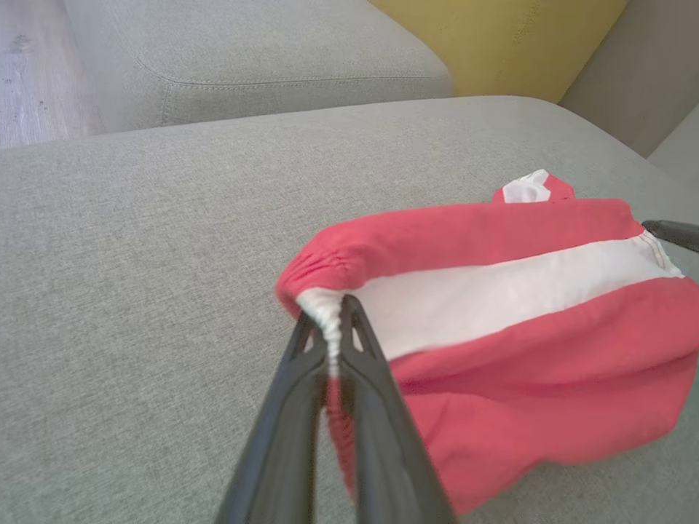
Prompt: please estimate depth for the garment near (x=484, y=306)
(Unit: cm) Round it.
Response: 16 centimetres

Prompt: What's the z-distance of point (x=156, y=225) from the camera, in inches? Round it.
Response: 8 inches

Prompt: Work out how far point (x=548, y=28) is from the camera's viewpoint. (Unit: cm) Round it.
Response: 64 centimetres

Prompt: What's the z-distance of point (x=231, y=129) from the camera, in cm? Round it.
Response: 31 centimetres

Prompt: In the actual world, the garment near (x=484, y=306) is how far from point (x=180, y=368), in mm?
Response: 143 millimetres

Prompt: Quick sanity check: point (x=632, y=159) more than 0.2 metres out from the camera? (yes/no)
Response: yes

